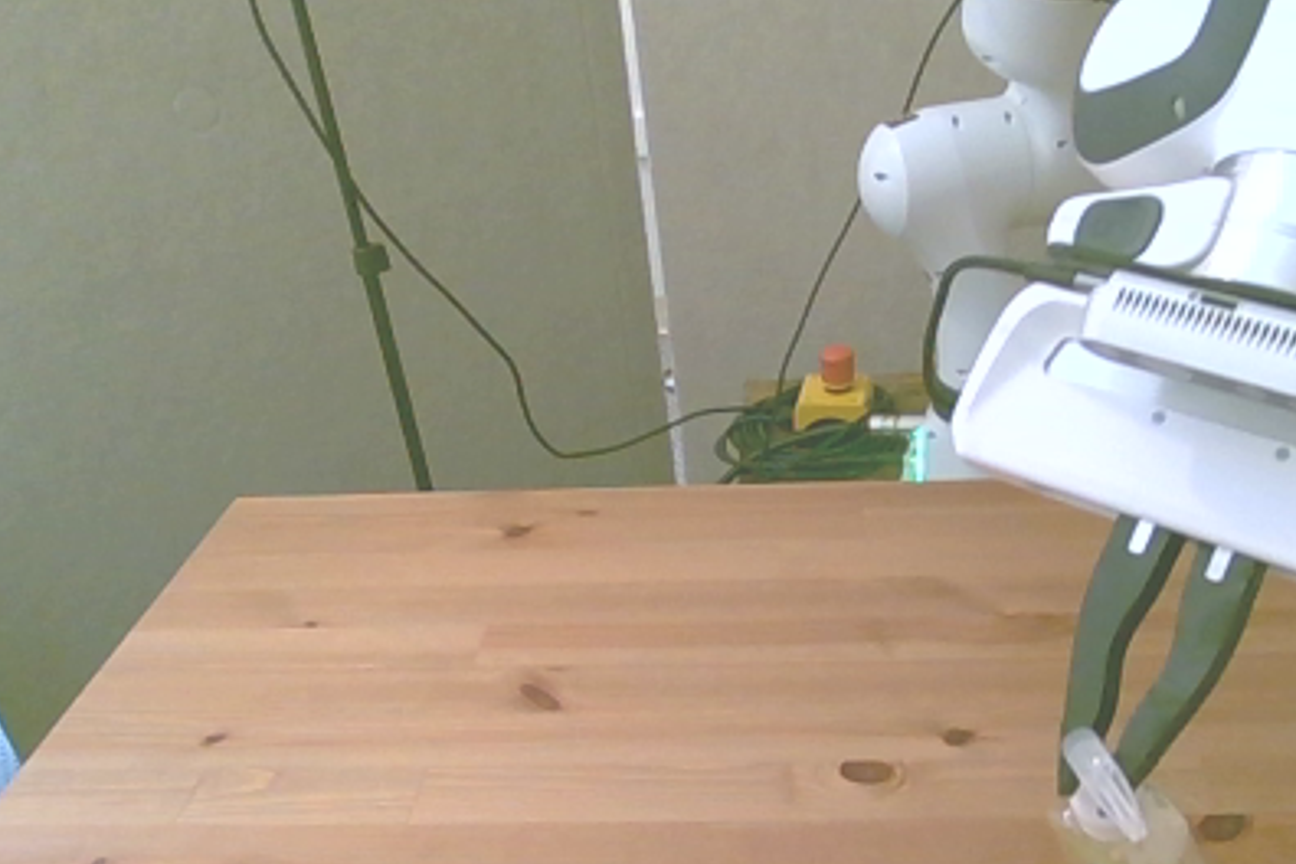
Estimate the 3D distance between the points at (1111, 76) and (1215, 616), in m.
0.212
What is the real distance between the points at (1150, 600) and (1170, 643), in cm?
2.0
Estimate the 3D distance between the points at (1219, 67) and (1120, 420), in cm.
12.8
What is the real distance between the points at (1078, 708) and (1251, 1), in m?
0.254
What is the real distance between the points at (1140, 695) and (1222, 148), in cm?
19.4
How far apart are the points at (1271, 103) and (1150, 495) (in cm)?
13.7
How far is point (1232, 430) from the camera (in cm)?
43.6
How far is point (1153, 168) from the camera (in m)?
0.498
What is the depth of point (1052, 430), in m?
0.471
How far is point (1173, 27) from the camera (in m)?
0.465
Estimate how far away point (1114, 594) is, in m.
0.455
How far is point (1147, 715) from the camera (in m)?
0.441
